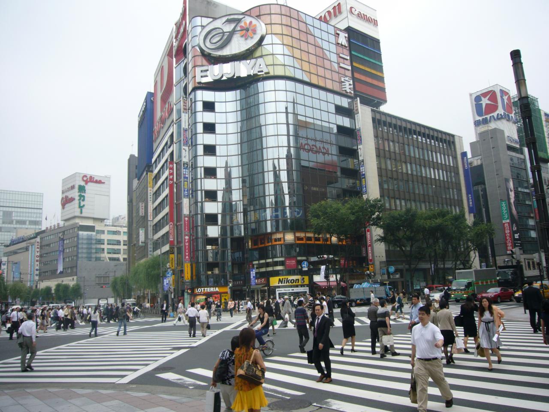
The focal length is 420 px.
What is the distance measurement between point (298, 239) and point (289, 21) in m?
35.7

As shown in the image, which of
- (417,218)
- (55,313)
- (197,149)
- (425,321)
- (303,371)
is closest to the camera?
(425,321)

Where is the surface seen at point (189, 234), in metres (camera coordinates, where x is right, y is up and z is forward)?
(-12.72, -4.33, 63.19)

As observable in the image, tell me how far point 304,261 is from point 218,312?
60.1 ft

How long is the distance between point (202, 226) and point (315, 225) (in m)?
18.3

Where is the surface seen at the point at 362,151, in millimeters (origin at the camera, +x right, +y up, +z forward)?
(14038, 8684, 67688)

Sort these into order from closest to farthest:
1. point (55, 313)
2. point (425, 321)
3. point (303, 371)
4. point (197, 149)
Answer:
point (425, 321) < point (303, 371) < point (55, 313) < point (197, 149)

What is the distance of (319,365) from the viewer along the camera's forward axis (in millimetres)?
9523

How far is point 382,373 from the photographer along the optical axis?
33.4ft

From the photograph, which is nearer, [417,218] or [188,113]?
[417,218]

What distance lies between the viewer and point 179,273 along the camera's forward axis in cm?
6781

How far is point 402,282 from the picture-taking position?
7106 cm

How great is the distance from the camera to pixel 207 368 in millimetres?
12438

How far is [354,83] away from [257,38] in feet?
72.9

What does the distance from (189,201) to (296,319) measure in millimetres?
52161

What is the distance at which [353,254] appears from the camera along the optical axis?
6694 centimetres

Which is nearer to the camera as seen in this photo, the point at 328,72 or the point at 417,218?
the point at 417,218

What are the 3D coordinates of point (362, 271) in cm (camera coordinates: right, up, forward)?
(1400, -1037, 6750)

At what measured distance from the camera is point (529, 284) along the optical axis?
15039 mm

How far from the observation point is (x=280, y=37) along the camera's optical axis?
221 ft

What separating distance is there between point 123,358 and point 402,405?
1110cm

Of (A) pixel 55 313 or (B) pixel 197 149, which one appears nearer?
(A) pixel 55 313

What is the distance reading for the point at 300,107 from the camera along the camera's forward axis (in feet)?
217
